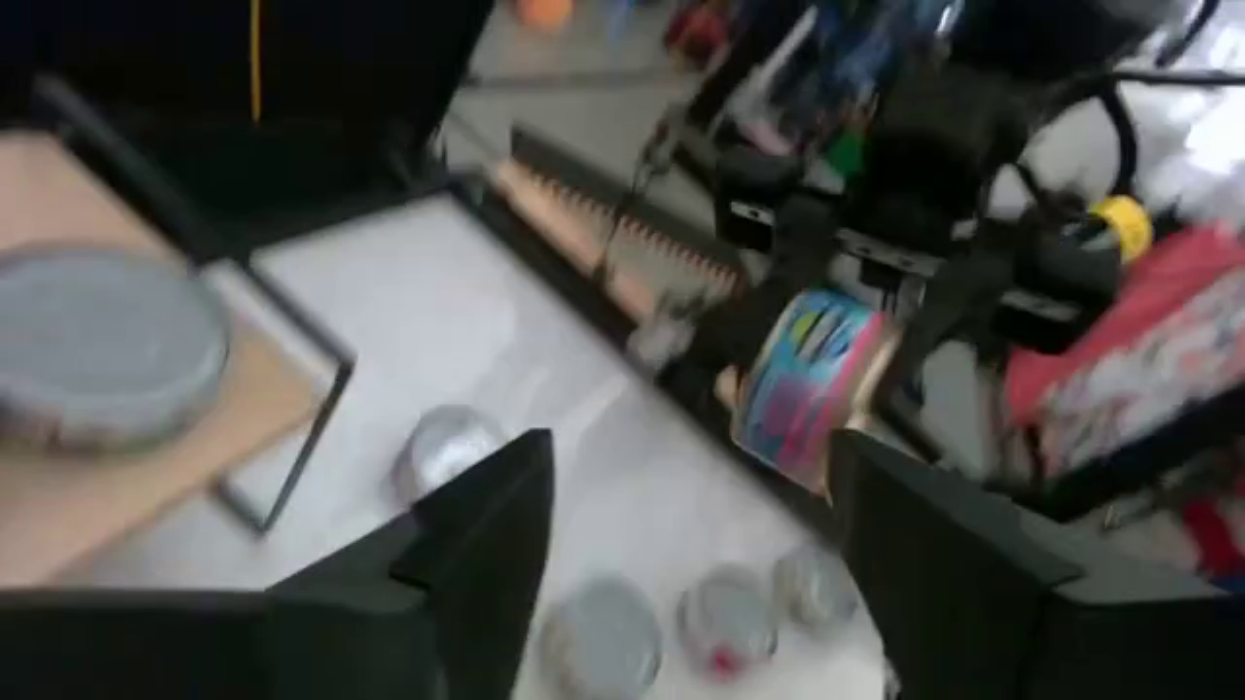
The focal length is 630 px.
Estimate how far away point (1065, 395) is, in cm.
408.9
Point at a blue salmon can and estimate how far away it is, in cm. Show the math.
Position in the image: (831, 333)
Edges: (772, 465), (846, 296)
Size in pixels = √((846 − 772)² + (465 − 296)²) = 184 px
Real size ≈ 7.1 cm
Distance from the camera = focal length × real size ÷ size in pixels = 630 × 7.1 ÷ 184 = 24.3 cm
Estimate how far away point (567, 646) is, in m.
0.43
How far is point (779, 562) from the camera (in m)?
0.68
